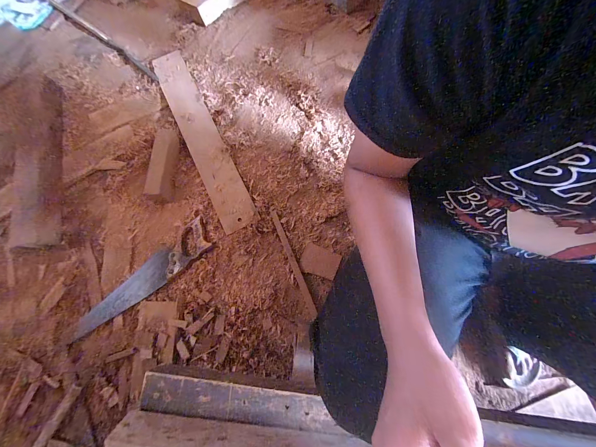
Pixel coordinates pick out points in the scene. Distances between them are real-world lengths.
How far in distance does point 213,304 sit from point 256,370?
8.04 inches

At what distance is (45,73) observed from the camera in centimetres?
93.3

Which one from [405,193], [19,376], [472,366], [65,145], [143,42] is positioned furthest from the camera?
[143,42]

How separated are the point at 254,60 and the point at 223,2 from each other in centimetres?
24.0

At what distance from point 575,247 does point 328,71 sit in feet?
2.851

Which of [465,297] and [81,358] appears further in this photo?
[81,358]

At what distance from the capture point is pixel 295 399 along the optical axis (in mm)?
398

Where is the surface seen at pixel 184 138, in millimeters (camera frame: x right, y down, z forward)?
(-389, -292, 871)

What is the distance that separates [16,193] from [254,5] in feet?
3.469

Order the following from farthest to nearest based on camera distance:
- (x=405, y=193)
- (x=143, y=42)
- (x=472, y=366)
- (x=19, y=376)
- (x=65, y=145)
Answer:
(x=143, y=42) → (x=65, y=145) → (x=19, y=376) → (x=472, y=366) → (x=405, y=193)

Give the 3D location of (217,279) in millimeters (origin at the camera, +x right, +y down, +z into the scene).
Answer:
(-230, 161, 729)

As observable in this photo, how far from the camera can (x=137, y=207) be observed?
0.836m

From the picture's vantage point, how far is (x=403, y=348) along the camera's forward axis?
0.798 feet

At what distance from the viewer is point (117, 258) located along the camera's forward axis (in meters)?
0.800

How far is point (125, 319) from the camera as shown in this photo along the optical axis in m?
0.736

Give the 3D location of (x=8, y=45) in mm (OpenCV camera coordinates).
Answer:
(-1080, -663, 949)

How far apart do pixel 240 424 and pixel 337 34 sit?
1167mm

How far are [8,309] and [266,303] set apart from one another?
0.785 metres

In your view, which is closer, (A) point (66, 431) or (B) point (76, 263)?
(A) point (66, 431)

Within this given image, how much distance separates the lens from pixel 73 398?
68.6 cm

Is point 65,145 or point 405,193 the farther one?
point 65,145

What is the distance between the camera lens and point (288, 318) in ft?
2.278

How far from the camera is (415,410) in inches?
8.20
